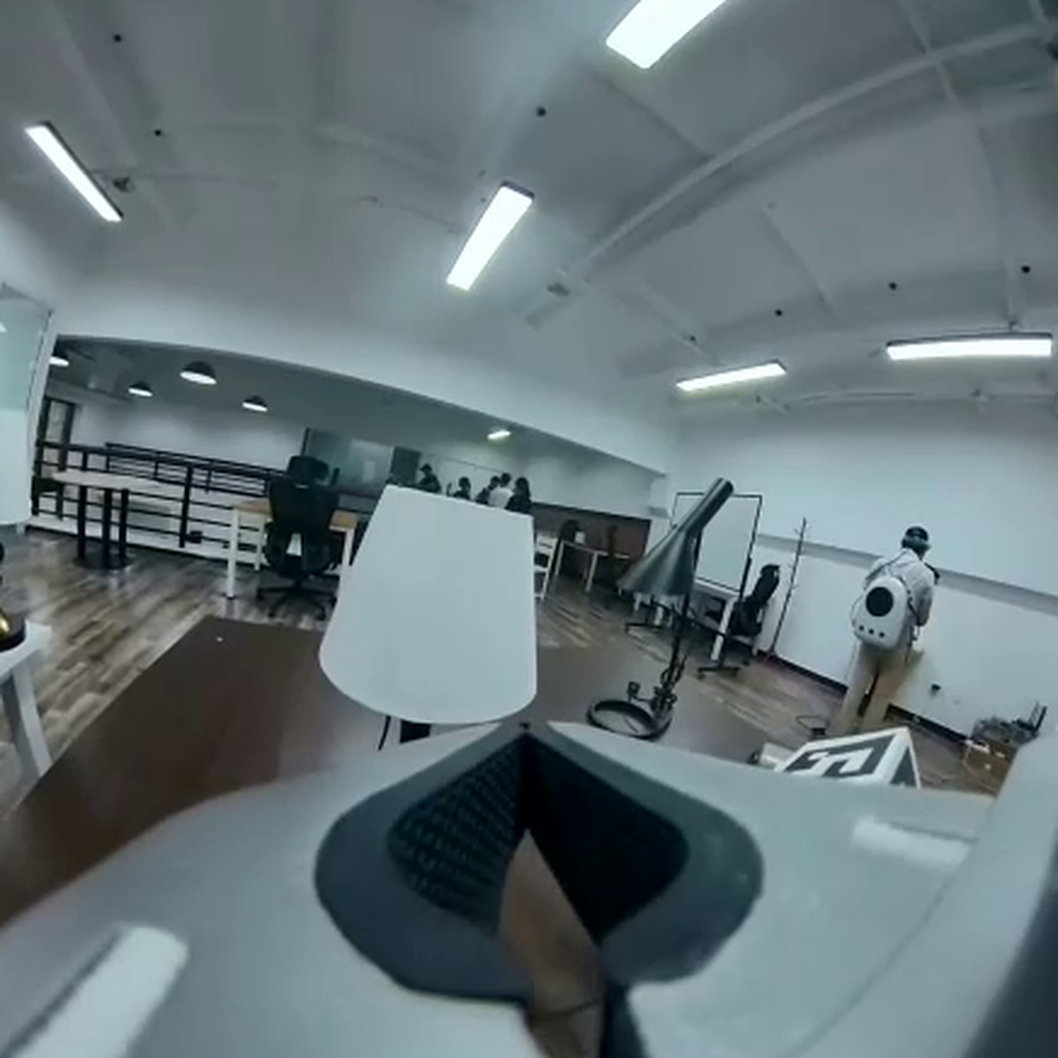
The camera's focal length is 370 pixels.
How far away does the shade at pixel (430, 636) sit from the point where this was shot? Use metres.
0.273 metres.

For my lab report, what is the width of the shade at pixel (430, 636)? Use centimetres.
17.6 centimetres.

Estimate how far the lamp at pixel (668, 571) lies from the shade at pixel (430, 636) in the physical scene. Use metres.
0.507 metres.

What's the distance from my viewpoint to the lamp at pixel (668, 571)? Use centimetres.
64.5 centimetres.

